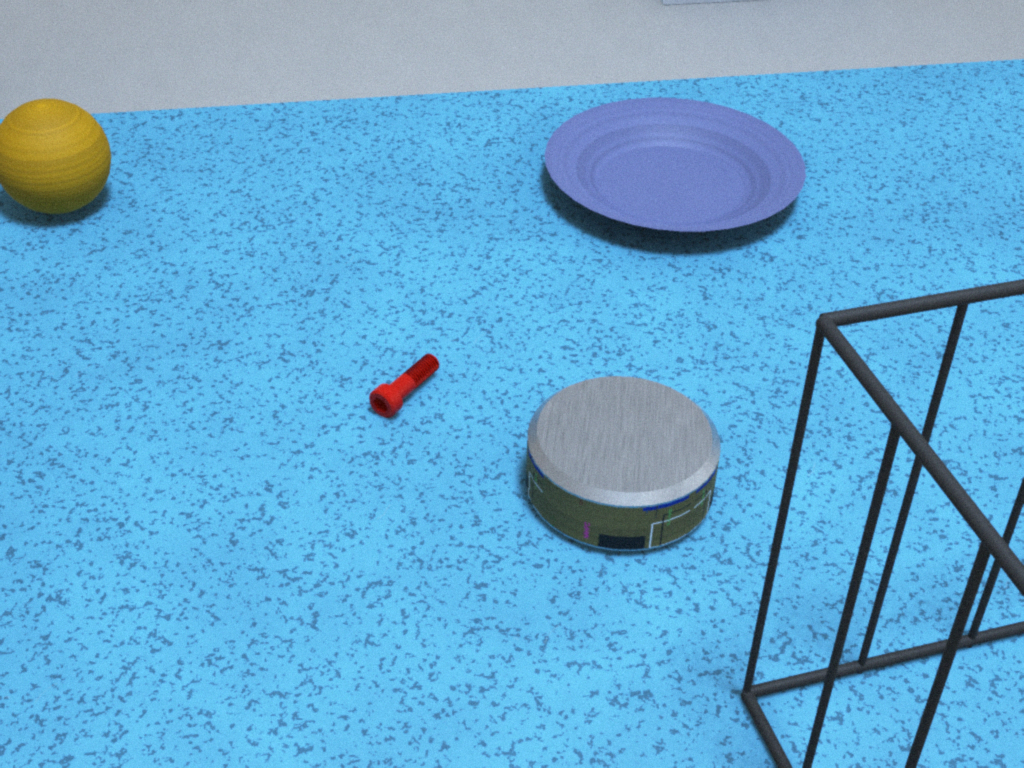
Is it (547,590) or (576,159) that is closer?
(547,590)

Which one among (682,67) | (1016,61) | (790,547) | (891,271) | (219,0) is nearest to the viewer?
(790,547)

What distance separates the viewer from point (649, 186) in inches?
32.53

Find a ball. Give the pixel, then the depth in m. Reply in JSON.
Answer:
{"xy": [53, 156], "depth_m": 0.754}

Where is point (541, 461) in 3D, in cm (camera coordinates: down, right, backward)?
(3.3, 1.3, -59.6)

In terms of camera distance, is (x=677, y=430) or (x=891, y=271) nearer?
(x=677, y=430)

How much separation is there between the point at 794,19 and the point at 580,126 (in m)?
2.323

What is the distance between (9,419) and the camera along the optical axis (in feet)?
2.162

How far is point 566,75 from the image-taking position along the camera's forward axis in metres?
2.789

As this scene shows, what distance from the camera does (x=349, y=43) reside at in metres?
2.878

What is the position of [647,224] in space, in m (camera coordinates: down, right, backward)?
(-0.088, 0.075, -0.765)

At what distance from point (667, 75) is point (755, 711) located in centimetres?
239.8

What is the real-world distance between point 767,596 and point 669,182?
1.256 feet

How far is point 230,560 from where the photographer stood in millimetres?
592

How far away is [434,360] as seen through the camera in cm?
68.3

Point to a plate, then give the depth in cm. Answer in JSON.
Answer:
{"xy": [675, 164], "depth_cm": 84.7}

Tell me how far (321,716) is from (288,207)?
0.364 metres

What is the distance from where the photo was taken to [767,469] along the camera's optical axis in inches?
25.34

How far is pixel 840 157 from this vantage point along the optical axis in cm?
86.5
